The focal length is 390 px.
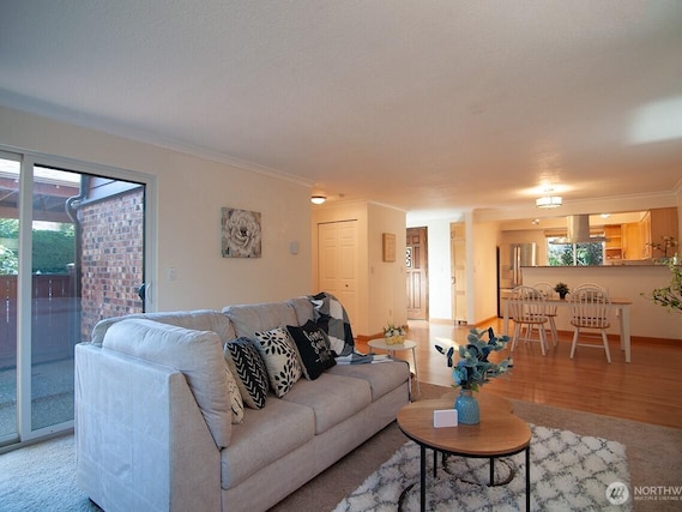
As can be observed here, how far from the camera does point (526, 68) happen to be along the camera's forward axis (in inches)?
88.5

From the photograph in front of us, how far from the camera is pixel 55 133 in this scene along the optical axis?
281 centimetres

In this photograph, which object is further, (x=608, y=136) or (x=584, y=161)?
(x=584, y=161)

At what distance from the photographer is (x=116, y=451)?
1811 mm

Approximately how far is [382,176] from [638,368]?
3.75m

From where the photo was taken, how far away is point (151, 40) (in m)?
1.93

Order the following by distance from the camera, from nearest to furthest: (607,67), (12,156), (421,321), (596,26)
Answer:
(596,26) < (607,67) < (12,156) < (421,321)

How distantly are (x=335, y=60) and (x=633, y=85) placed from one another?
6.19ft

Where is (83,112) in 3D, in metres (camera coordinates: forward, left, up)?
(2.82, 1.87, 1.04)

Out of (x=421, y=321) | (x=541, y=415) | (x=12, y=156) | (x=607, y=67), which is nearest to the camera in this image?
(x=607, y=67)

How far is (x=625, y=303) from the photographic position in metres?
5.01

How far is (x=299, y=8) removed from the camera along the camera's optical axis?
170cm

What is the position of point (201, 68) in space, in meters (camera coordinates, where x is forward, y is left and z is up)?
(2.22, 0.79, 1.06)

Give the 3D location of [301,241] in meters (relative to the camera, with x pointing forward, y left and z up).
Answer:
(4.95, 0.50, 0.18)

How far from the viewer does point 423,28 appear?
184cm

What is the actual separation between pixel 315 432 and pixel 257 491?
1.46 feet

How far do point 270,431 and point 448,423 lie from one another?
89cm

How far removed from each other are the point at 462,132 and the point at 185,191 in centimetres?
252

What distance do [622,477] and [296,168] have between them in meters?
3.76

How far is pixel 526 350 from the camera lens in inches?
221

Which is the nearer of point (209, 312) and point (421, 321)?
point (209, 312)

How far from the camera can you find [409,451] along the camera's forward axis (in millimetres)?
2536

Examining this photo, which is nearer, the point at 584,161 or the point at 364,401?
the point at 364,401
